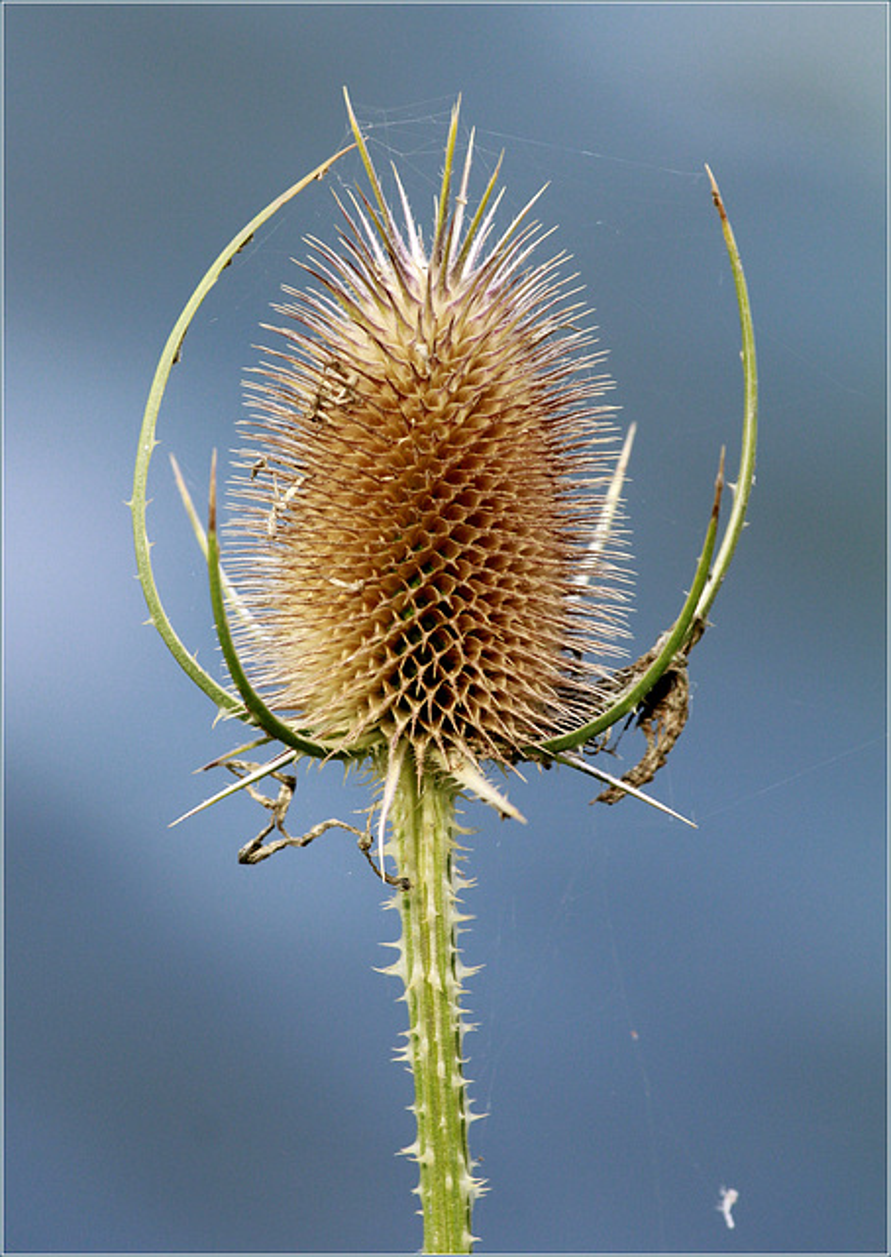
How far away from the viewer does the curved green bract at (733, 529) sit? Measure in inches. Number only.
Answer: 7.9
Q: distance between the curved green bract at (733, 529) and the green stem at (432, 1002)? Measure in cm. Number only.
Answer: 6.6
